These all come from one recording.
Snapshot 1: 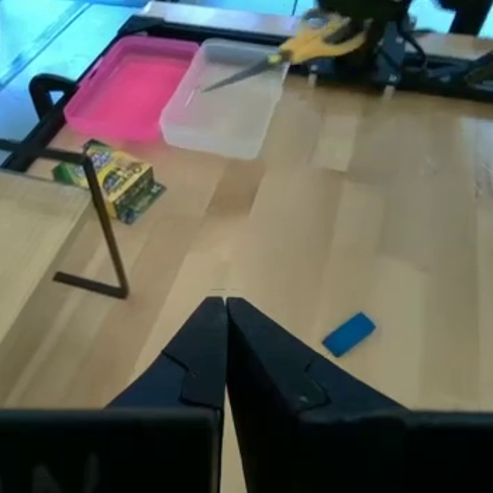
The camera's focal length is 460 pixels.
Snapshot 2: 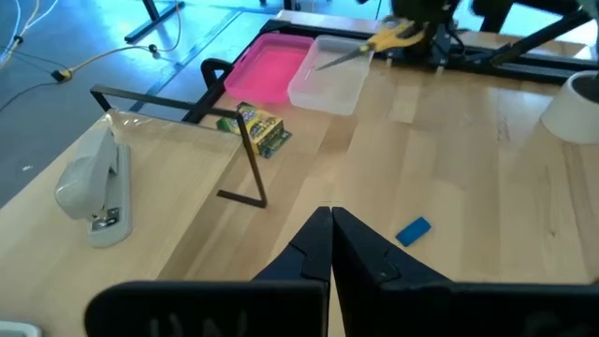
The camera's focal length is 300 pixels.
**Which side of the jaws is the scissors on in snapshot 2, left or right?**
right

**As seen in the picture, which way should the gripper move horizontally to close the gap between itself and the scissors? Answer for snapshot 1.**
right

